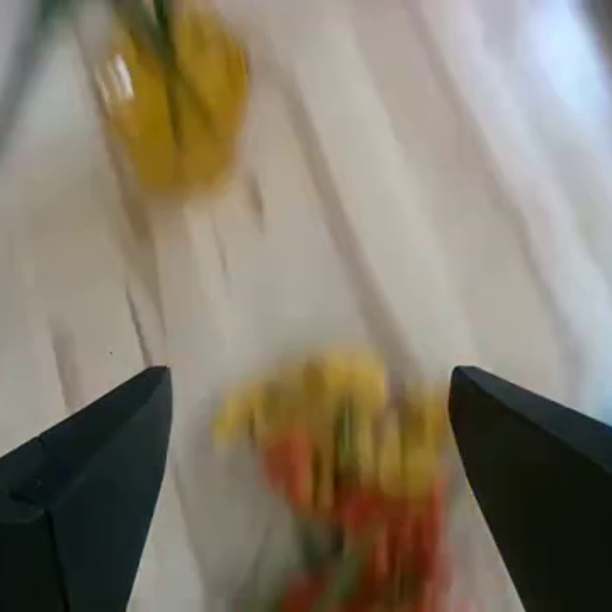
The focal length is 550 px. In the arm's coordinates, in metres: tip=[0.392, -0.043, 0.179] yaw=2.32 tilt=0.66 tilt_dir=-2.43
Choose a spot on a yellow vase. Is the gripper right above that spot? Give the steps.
Yellow vase: at (179, 153)
Going straight down, the gripper lands at: (282, 440)
Gap right in the picture: about -0.051 m
Gap up in the picture: about 0.128 m
Picture right, in the arm's axes = (cos(yaw), sin(yaw)) = (cos(2.32), sin(2.32)) = (-0.681, 0.732)
Picture up, in the arm's axes = (-sin(yaw), cos(yaw)) = (-0.732, -0.681)
Move = gap right * picture right + gap up * picture up = -0.051 * (-0.681, 0.732) + 0.128 * (-0.732, -0.681) = (-0.059, -0.124) m
New position = tip + move = (0.392, -0.043) + (-0.059, -0.124) = (0.333, -0.167) m
Length of the move = sqrt((-0.059)^2 + (-0.124)^2) = 0.137 m
Lined up (within 0.02 m)? 0.137 >= 0.02, so no
